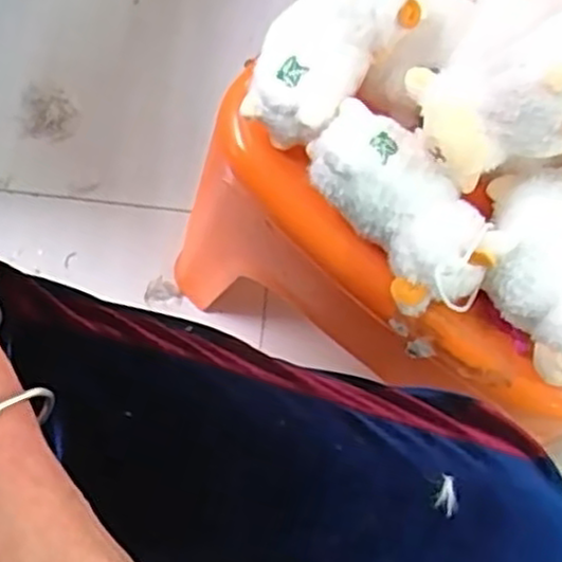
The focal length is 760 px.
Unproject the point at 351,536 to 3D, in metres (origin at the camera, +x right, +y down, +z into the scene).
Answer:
(0.030, 0.109, 0.322)

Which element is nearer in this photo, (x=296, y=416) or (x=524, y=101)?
(x=296, y=416)

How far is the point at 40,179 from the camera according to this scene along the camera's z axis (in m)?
0.82

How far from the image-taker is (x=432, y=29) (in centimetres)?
48.1

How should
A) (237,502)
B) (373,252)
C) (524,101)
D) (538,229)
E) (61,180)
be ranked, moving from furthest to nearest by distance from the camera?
(61,180) → (373,252) → (538,229) → (524,101) → (237,502)

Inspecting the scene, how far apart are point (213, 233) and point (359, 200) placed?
204 mm

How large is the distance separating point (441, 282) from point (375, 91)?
0.438ft

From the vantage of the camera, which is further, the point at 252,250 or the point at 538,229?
the point at 252,250

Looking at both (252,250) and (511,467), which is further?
(252,250)

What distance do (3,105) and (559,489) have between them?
710 mm

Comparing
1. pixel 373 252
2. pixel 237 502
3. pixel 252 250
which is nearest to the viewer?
pixel 237 502

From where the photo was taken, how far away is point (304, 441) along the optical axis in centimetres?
33.5

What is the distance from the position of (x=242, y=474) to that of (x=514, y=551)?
11.9 centimetres

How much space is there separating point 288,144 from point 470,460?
9.13 inches

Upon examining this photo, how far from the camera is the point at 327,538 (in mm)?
323

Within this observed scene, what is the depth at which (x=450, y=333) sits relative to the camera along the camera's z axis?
475mm

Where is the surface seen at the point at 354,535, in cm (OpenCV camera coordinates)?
(3.1, 10.9, 32.2)

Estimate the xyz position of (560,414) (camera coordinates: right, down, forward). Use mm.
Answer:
(171, 83, 478)

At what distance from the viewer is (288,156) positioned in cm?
49.4

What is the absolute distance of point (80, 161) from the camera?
828 mm

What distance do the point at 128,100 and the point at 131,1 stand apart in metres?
0.13

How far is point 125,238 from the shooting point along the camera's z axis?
83.5 centimetres

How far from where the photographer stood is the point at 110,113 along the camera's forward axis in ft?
2.80
